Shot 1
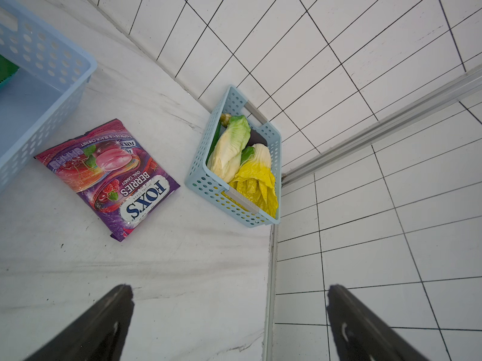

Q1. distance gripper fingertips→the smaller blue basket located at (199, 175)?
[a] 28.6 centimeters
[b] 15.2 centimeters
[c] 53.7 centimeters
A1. [a] 28.6 centimeters

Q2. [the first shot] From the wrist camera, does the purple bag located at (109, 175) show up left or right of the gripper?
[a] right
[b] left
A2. [b] left

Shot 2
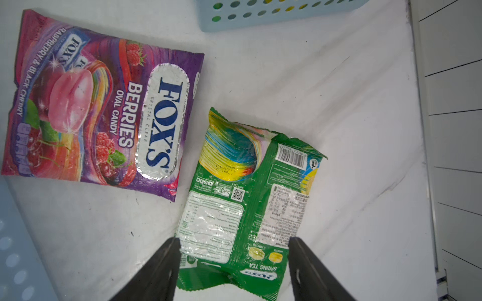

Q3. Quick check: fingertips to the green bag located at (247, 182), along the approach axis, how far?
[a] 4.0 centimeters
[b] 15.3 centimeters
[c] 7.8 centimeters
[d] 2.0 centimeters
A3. [c] 7.8 centimeters

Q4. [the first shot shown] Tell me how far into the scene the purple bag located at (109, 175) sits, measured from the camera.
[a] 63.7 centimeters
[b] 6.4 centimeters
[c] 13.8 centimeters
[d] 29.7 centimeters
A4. [d] 29.7 centimeters

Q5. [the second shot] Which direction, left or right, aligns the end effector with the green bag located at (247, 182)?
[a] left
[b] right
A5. [b] right

